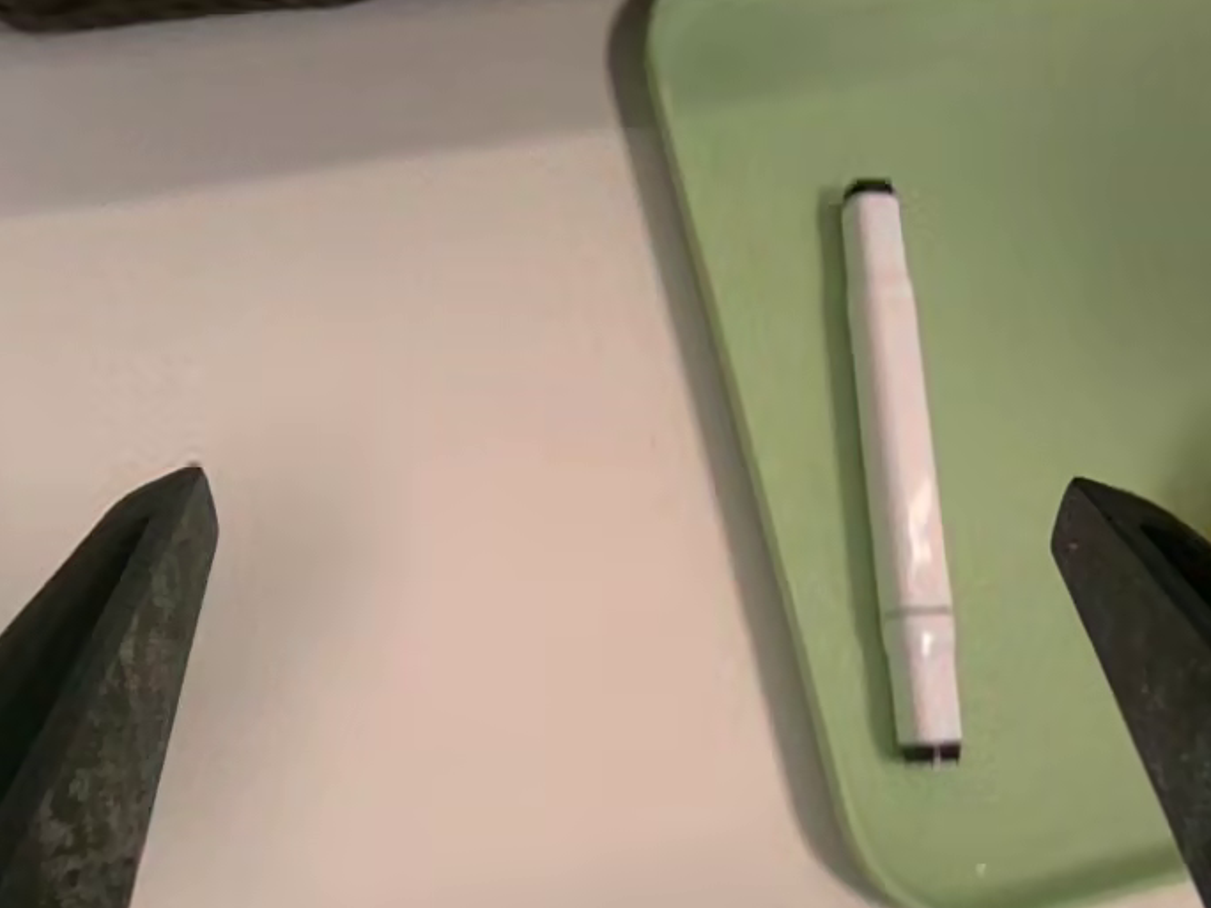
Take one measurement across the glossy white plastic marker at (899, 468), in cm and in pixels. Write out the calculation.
Actual size ≈ 15.2 cm
Edge pixels: (865, 180), (935, 764)
Apparent size = sqrt((935 - 865)^2 + (764 - 180)^2) = 588 px
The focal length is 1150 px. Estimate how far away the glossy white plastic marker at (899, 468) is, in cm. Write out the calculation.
Distance = focal length * actual size / apparent size = 1150 * 15.2 / 588 = 29.7 cm
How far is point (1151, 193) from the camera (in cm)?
32.9
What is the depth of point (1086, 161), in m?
0.329
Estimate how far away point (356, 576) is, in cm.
28.0
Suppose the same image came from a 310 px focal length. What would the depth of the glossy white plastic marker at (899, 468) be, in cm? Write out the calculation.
Distance = focal length * actual size / apparent size = 310 * 15.2 / 588 = 8.0 cm
